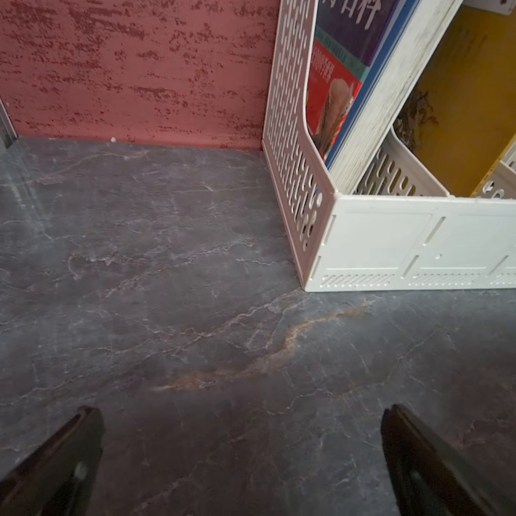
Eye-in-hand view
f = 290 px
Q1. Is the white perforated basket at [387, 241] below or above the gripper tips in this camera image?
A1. above

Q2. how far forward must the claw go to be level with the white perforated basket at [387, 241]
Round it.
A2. approx. 13 cm

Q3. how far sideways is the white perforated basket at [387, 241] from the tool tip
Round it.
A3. right 10 cm

